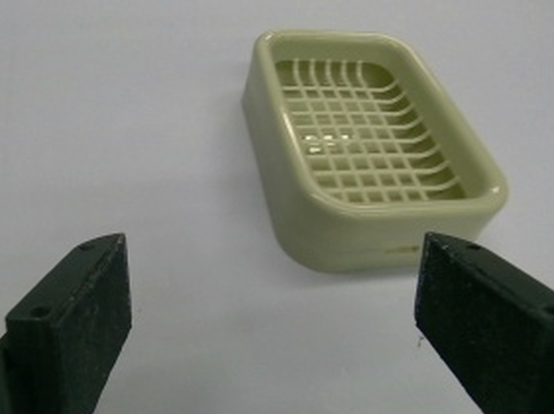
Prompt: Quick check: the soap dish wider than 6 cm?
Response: yes

